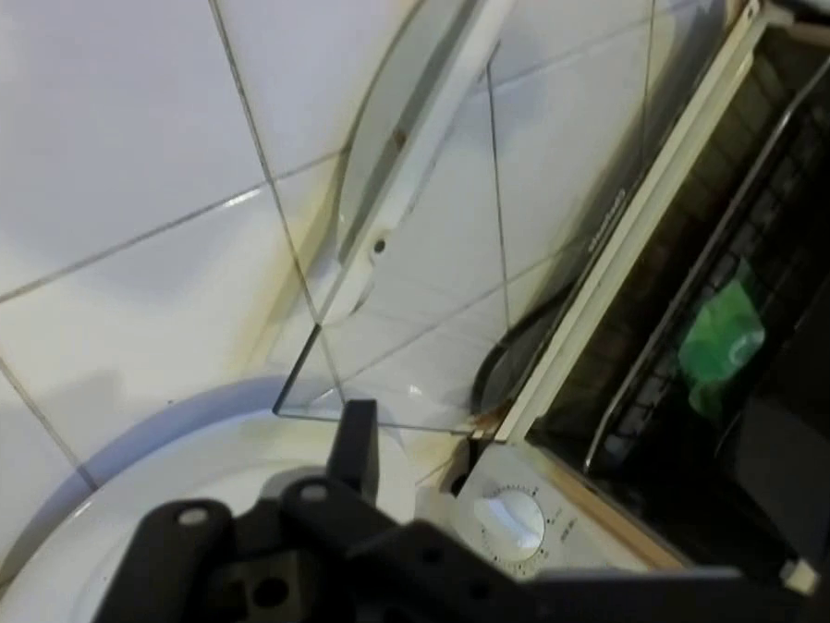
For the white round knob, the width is 35 mm.
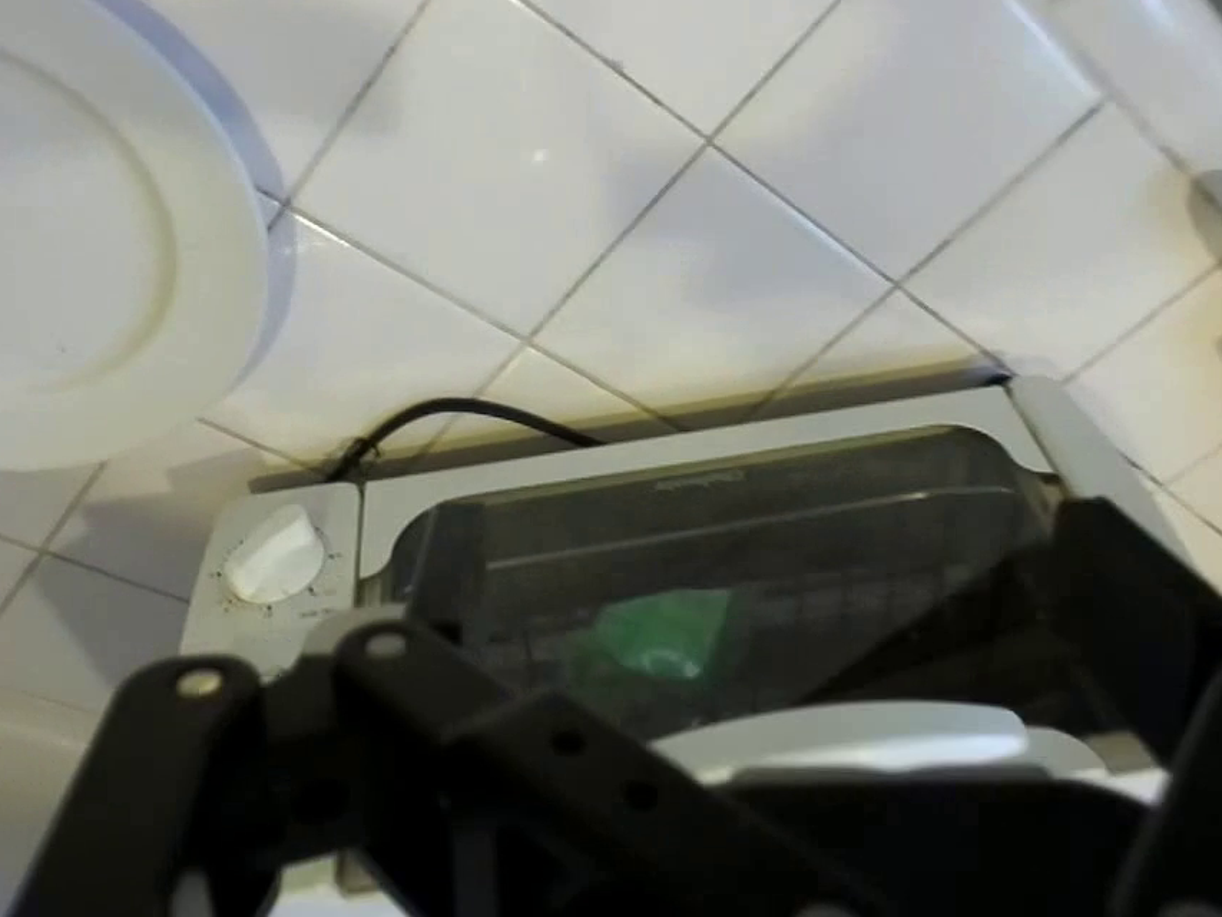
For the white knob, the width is 40 mm.
